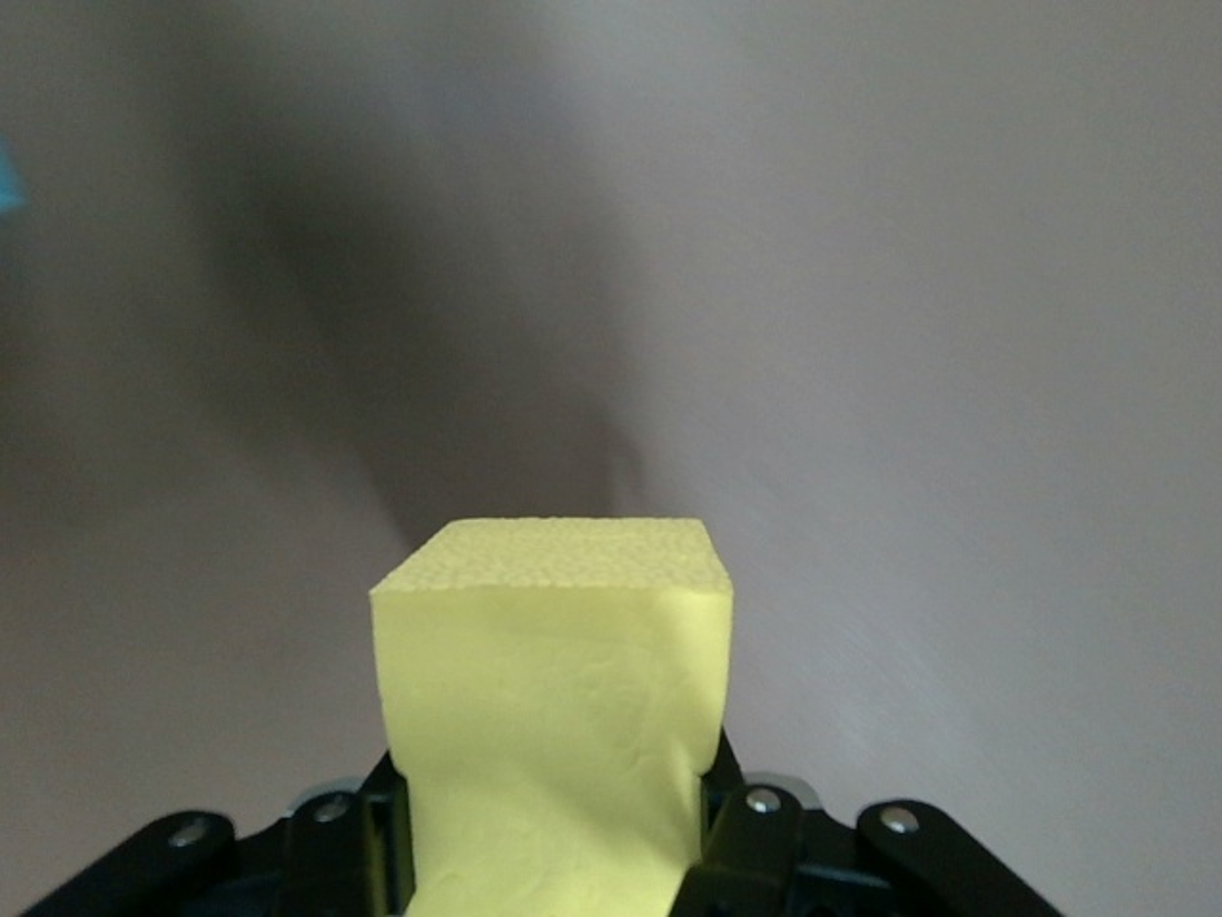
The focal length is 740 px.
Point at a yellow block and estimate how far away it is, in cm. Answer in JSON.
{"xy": [554, 650], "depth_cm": 11.9}
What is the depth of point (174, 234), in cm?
23.4
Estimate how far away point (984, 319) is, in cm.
22.8
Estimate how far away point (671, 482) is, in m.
0.236
